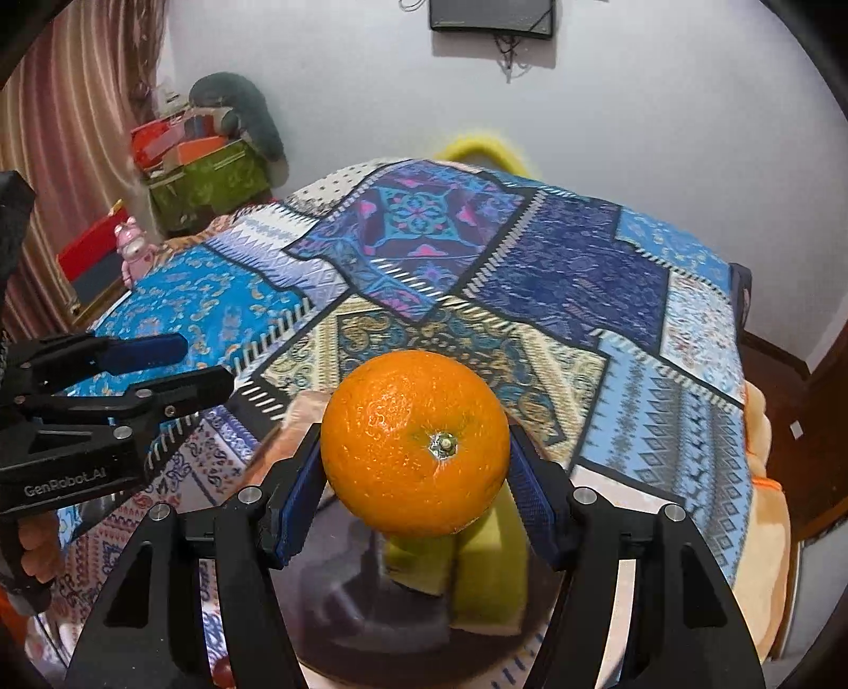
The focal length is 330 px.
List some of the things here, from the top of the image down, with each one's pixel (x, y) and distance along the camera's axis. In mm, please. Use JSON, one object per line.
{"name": "yellow ring", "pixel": [488, 146], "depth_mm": 965}
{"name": "green storage box", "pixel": [220, 181], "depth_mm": 1064}
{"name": "patchwork bedspread", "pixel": [607, 328], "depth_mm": 268}

